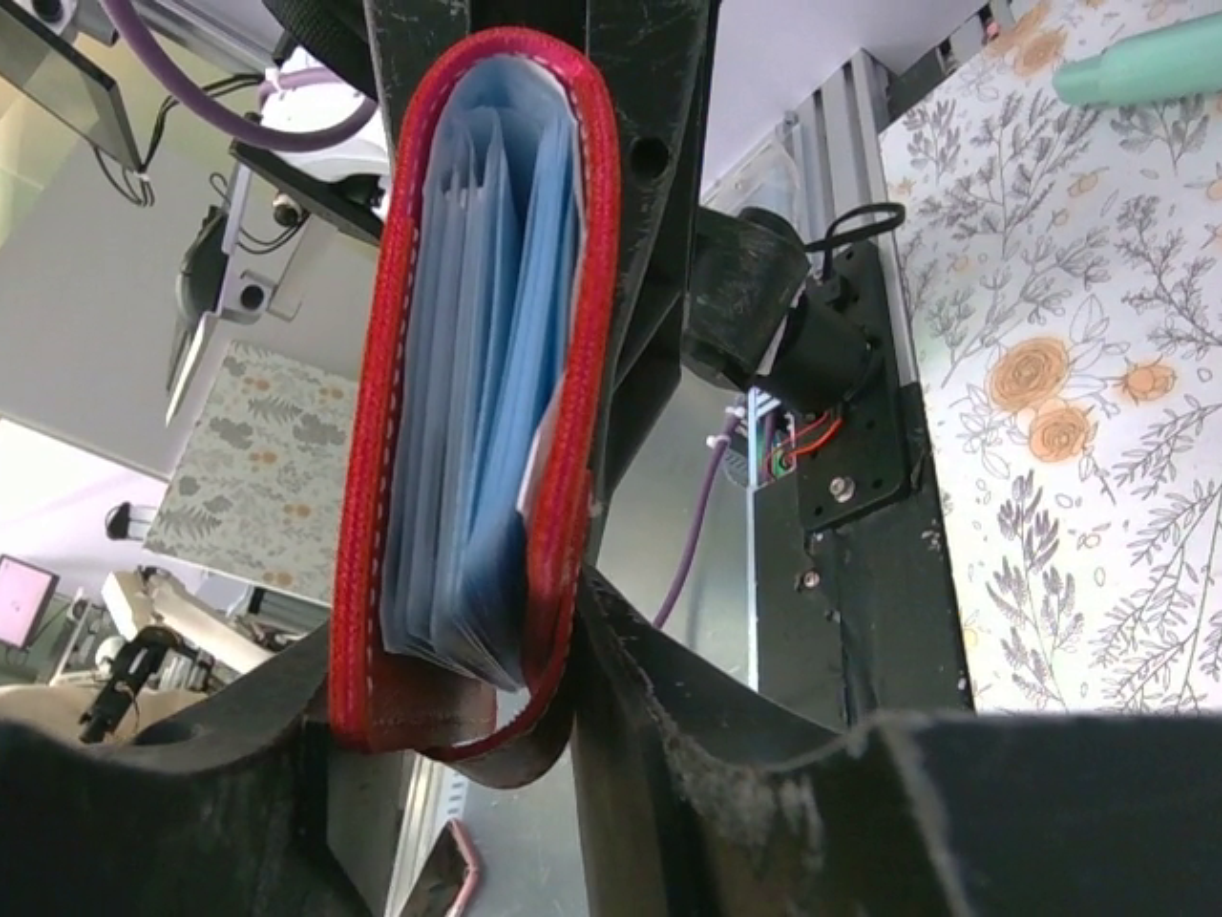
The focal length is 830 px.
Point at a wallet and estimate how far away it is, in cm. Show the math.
Pixel: (497, 268)
Edge pixels: (359, 392), (595, 416)
Size in pixels = sqrt((595 - 359)^2 + (416 - 392)^2) = 237 px
True size: about 2.6 cm
Distance from the camera = focal length * true size / size in pixels = 830 * 2.6 / 237 = 9.1 cm
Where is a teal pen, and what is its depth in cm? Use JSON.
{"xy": [1217, 52], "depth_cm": 35.4}
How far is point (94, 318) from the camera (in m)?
2.155
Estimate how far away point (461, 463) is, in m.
0.088
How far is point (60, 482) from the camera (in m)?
3.000
